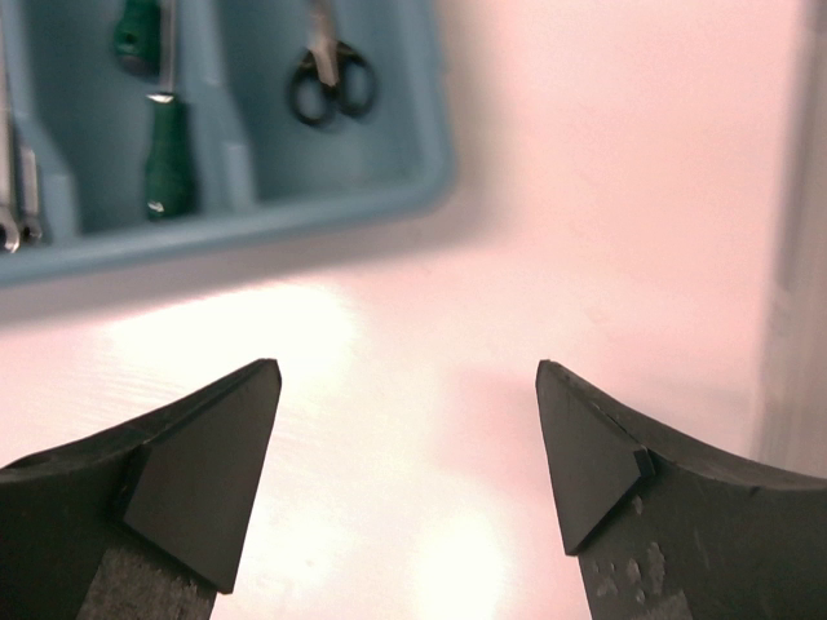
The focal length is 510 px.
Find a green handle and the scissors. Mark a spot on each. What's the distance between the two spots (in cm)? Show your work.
Green handle: pixel (171, 171), depth: about 34.9 cm
Scissors: pixel (328, 61), depth: about 35.5 cm
Offset in the image plane: about 13.4 cm
Depth offset = 35.5 - 34.9 = 0.6 cm
Straight-line distance = sqrt(offset in the image plane^2 + depth offset^2) = sqrt(13.4^2 + 0.6^2) = 13.4 cm
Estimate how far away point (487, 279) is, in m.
0.372
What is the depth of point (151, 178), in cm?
34.7
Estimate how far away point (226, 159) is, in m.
0.326
